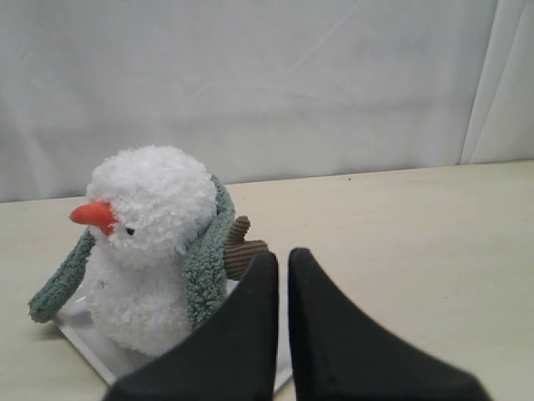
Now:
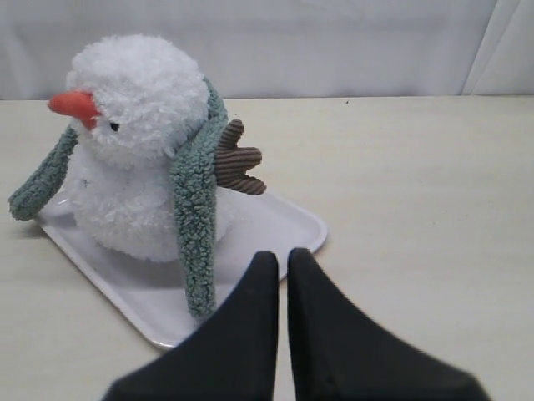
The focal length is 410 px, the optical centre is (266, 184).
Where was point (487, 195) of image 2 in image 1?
[496, 265]
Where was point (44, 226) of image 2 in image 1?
[62, 327]
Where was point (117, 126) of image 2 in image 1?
[132, 231]
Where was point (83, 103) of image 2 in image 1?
[101, 212]
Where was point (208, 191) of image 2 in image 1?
[219, 286]
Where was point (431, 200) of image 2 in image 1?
[441, 274]
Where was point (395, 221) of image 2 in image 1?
[407, 299]
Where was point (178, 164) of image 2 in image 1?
[190, 262]
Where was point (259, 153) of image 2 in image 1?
[266, 245]
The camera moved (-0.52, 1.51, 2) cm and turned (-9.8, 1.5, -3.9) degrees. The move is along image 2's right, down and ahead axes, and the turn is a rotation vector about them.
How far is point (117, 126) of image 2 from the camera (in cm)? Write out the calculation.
Match in image 1: (132, 231)
Lens distortion: small
Corrected for the turn = (132, 231) rotated by (9.8, -1.5, 3.9) degrees = (120, 151)
Shift in y = 151 − 126 = 25 px
Pixels from centre = 151 − 184 = -33 px
Depth = (focal length × move down − pixels from centre × move ahead) ÷ shift = (410 × 1.51 − (-33) × 2) ÷ 25 = (619.1 − (-66)) ÷ 25 = 685.1 ÷ 25 = 27.4 cm
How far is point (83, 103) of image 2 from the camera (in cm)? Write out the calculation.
Match in image 1: (101, 212)
Lens distortion: small
Corrected for the turn = (101, 212) rotated by (9.8, -1.5, 3.9) degrees = (88, 130)
Shift in y = 130 − 103 = 27 px
Pixels from centre = 130 − 184 = -54 px
Depth = (focal length × move down − pixels from centre × move ahead) ÷ shift = (410 × 1.51 − (-54) × 2) ÷ 27 = (619.1 − (-108)) ÷ 27 = 727.1 ÷ 27 = 26.9 cm
